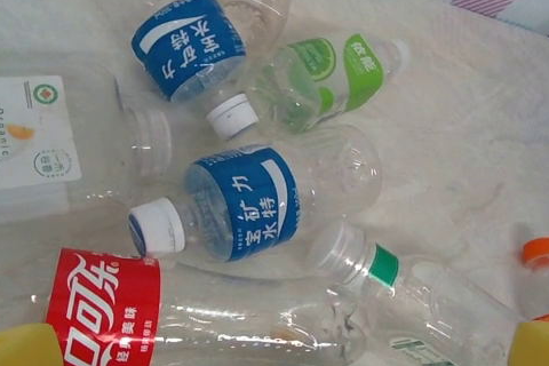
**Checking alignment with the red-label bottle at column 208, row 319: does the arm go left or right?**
From what I can see, left.

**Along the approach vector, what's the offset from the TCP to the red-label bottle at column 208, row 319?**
Close to 10 cm.

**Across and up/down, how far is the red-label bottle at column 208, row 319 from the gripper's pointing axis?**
It's 4 cm to the left and 8 cm down.

